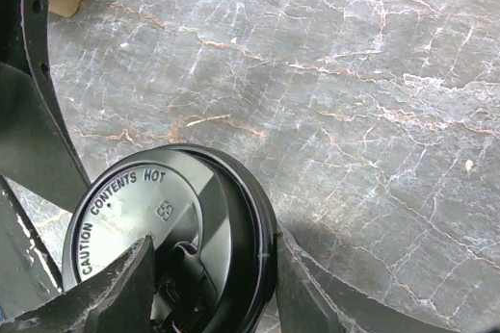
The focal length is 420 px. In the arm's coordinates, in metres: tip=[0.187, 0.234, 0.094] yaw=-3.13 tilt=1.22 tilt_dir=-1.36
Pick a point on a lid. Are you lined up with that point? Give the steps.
Lid: at (171, 218)
Going straight down, the gripper lands at: (215, 246)
Offset right in the image ≈ -0.014 m
Offset up in the image ≈ 0.009 m
Image right, in the arm's axes = (cos(yaw), sin(yaw)) = (cos(-3.13), sin(-3.13)) = (-1.000, -0.012)
Image up, in the arm's axes = (-sin(yaw), cos(yaw)) = (0.012, -1.000)
Move = offset right × image right + offset up × image up = -0.014 × (-1.000, -0.012) + 0.009 × (0.012, -1.000) = (0.014, -0.009) m
Goal = tip + move = (0.187, 0.234) + (0.014, -0.009) = (0.201, 0.225) m
Length of the move = √(0.014² + (-0.009)²) = 0.017 m
Lined up (within 0.02 m)? 0.017 < 0.02, so yes
